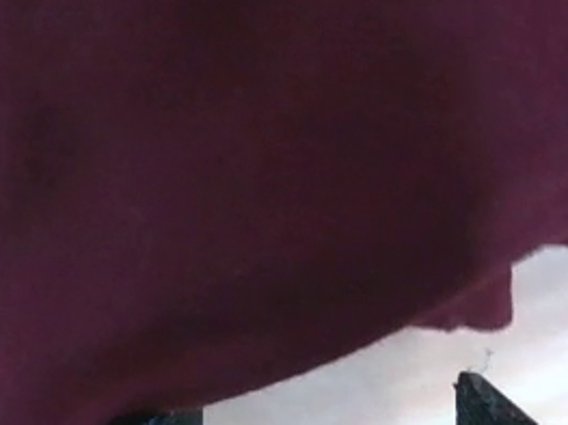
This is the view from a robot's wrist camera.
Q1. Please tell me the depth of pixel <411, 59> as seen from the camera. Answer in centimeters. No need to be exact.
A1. Somewhere near 14 centimeters.

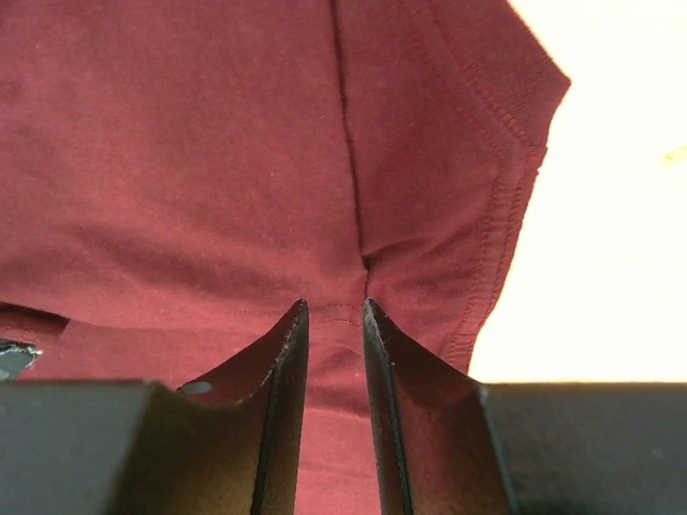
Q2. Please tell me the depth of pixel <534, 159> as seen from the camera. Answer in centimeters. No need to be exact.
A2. Somewhere near 13 centimeters.

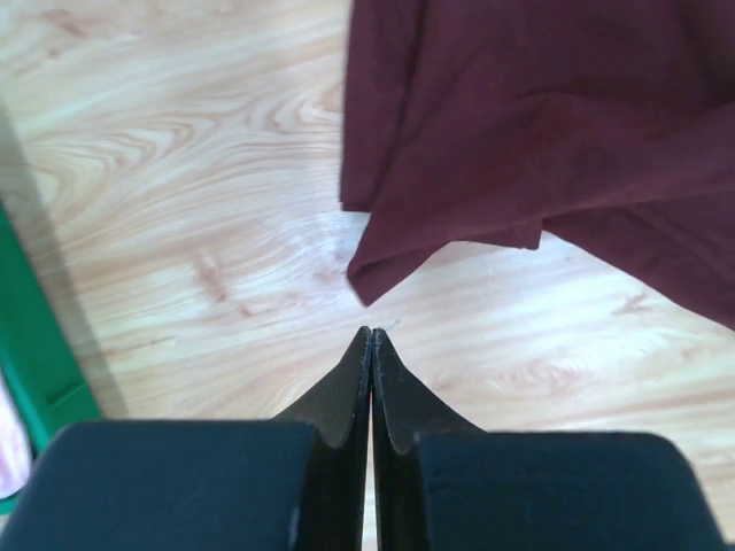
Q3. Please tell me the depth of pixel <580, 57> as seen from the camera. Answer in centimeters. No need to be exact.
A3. Somewhere near 26 centimeters.

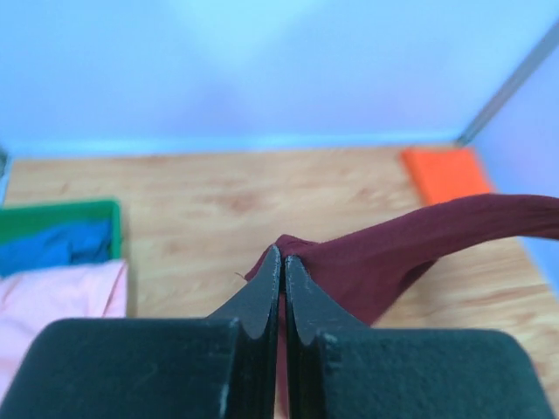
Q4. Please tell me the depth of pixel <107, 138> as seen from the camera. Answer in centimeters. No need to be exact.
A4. Somewhere near 73 centimeters.

